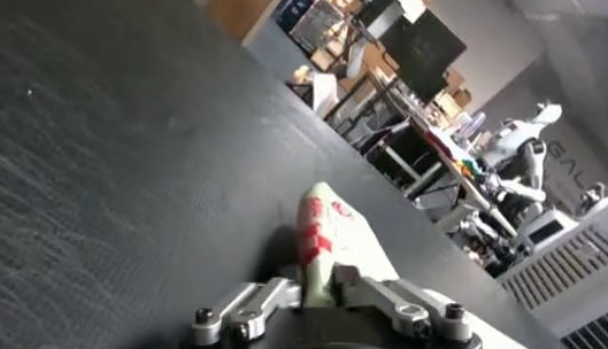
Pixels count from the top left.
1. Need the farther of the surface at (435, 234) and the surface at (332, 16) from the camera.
surface at (332, 16)
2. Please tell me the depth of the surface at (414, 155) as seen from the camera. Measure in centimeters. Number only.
397
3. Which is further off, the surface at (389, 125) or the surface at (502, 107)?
surface at (502, 107)
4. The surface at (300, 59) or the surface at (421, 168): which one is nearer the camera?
surface at (421, 168)
